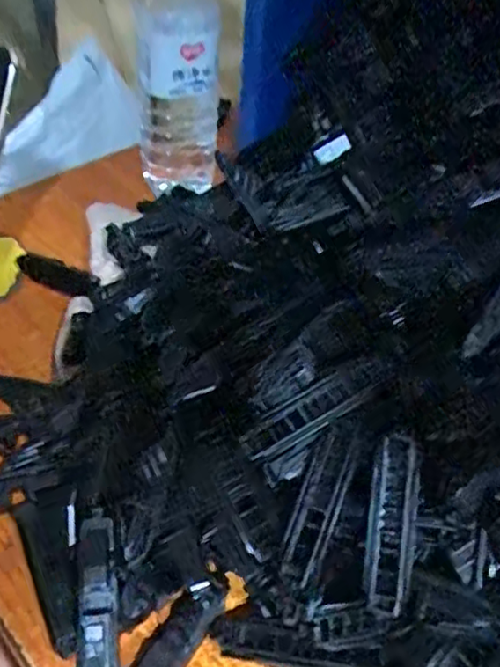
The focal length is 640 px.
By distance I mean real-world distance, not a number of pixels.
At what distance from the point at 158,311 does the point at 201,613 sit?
0.541 feet

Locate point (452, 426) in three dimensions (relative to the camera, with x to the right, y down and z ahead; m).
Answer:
(0.091, 0.041, 0.294)

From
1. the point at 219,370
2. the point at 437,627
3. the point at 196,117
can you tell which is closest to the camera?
the point at 437,627

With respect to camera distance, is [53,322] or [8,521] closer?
[8,521]

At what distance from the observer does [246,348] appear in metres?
0.343

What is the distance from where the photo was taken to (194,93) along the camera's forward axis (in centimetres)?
52.8

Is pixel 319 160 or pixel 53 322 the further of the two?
pixel 53 322

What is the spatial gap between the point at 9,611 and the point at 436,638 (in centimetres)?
19.9

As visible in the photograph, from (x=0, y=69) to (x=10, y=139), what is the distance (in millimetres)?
291

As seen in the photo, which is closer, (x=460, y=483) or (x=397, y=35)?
(x=460, y=483)

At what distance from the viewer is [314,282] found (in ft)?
1.140

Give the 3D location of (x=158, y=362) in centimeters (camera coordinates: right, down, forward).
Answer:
(-5.2, 1.7, 36.4)

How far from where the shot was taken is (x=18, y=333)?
43.8cm

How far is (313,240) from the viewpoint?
361 mm

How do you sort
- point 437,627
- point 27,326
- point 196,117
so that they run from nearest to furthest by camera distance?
point 437,627 → point 27,326 → point 196,117

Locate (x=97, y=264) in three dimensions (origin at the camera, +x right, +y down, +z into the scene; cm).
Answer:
(-11.4, -5.2, 47.6)

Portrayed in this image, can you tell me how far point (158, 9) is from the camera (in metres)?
0.499

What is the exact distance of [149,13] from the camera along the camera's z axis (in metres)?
0.516

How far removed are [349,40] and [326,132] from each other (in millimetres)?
70

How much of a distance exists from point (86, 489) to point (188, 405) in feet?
0.230

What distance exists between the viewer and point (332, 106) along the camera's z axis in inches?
15.58

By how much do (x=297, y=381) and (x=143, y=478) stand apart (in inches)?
3.66

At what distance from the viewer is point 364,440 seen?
30.3 cm
